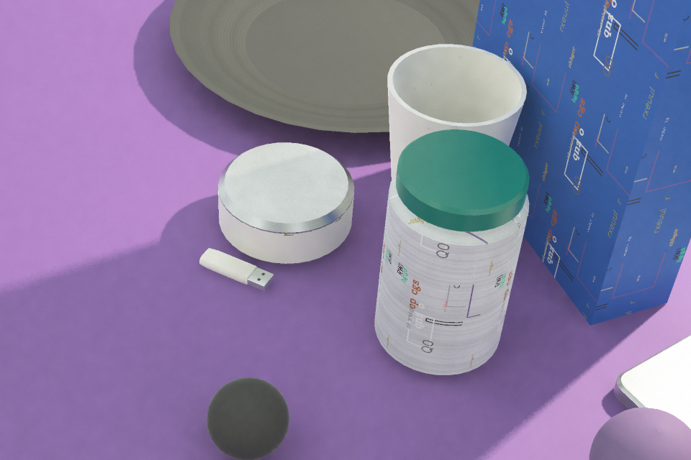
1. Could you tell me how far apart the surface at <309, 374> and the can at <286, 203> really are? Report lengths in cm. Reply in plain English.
Straight line: 11.1 cm.
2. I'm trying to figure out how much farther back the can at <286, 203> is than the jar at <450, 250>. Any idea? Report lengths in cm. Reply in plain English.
Around 12.0 cm, I think.
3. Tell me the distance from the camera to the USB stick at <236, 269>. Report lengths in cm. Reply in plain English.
Looks like 68.5 cm.
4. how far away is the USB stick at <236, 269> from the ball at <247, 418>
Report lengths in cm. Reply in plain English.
I get 14.0 cm.
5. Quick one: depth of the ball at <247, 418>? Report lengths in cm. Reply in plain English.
Around 56.5 cm.
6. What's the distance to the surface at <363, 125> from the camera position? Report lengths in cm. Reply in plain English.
77.6 cm.
